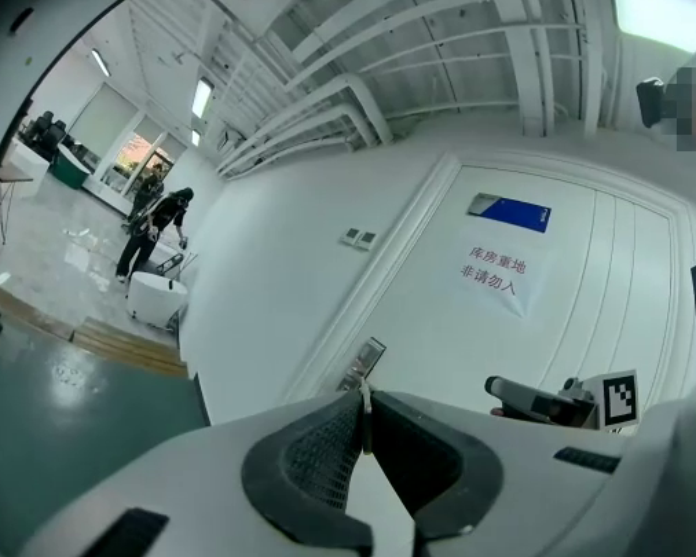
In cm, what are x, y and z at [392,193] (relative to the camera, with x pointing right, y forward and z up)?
(22.1, 100.3, 43.4)

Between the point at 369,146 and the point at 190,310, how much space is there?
252.4 centimetres

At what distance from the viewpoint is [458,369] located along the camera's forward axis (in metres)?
0.505

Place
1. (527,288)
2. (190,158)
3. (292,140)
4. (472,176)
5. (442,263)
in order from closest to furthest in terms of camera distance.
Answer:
(527,288), (442,263), (472,176), (292,140), (190,158)

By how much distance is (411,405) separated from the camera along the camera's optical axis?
3.24 inches

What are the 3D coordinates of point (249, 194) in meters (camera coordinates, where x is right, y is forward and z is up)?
(-1.382, 2.720, 1.185)

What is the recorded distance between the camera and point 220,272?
1963 millimetres

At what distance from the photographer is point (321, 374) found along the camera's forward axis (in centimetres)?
73.9

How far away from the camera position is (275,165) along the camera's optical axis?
2700 millimetres

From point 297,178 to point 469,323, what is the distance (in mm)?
1936

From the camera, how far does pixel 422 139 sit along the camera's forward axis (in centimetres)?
110.5

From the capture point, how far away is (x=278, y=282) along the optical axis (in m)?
1.215

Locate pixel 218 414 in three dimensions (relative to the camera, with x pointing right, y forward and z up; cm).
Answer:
(-81.1, 101.9, -81.5)

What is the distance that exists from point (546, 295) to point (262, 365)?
1.204 metres

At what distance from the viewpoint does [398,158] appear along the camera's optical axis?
1.133 m

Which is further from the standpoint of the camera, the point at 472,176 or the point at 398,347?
the point at 472,176

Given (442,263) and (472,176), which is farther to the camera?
(472,176)

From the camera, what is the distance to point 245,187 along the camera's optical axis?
3.164 m

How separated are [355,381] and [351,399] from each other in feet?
2.074

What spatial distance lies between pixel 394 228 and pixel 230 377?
48.58 inches

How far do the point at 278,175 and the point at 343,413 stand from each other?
2740 millimetres

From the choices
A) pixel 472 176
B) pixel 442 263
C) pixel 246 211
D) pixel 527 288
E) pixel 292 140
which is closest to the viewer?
pixel 527 288

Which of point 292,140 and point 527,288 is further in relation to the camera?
point 292,140
